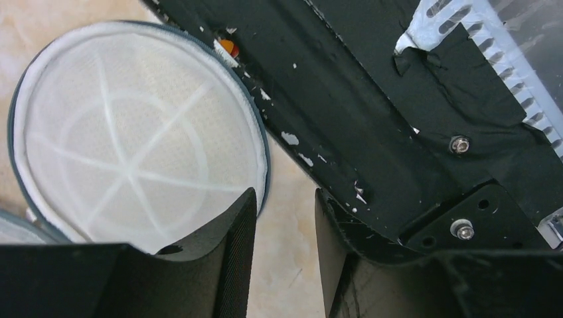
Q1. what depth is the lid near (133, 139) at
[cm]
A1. 18.0 cm.

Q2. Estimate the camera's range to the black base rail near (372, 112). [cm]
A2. 16.7 cm.

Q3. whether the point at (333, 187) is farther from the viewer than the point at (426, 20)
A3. Yes.

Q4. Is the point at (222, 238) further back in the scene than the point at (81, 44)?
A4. No.

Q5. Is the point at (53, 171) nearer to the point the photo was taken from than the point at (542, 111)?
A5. No.

